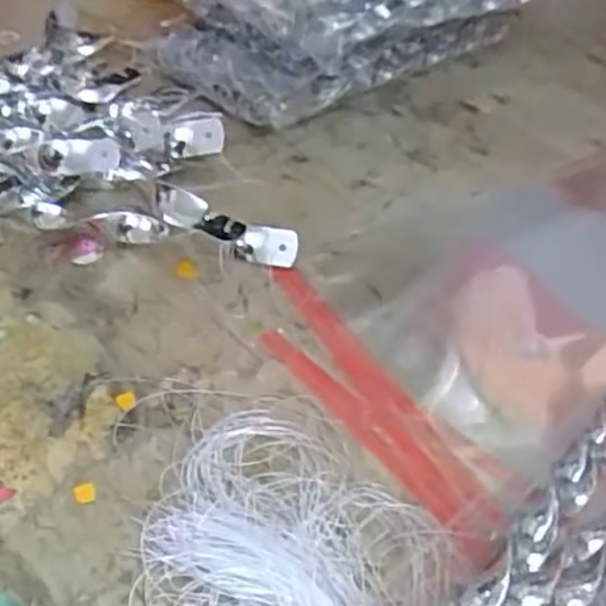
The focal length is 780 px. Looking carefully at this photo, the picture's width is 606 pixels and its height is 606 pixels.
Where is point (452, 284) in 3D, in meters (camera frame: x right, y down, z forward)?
(0.093, -0.010, 0.526)

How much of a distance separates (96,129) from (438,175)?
0.850ft

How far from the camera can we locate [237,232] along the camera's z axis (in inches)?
19.39

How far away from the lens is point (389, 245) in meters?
0.554

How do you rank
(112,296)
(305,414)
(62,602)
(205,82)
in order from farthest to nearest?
(205,82)
(112,296)
(305,414)
(62,602)

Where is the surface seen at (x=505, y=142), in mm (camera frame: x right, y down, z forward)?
(155, -124, 663)

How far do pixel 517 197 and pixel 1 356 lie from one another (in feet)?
1.259

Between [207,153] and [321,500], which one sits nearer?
[321,500]

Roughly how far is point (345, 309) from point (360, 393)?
0.241ft

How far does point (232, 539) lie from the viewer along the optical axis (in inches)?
14.58

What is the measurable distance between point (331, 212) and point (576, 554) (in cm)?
28.8

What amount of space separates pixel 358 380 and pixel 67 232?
8.51 inches

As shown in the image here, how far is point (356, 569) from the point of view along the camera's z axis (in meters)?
0.372

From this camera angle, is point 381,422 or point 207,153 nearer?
point 381,422

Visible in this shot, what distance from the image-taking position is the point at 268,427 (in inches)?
16.94

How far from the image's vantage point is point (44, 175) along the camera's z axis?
20.65 inches

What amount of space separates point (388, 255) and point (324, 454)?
0.572 ft

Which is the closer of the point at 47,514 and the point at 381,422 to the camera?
the point at 47,514

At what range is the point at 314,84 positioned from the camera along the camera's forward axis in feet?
2.129

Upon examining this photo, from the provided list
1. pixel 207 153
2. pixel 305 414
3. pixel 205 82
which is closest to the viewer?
pixel 305 414

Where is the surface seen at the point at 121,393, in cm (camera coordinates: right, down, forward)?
(-10.4, 5.2, 43.3)

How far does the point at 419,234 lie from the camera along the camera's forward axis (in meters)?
0.562

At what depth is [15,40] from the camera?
70.9cm
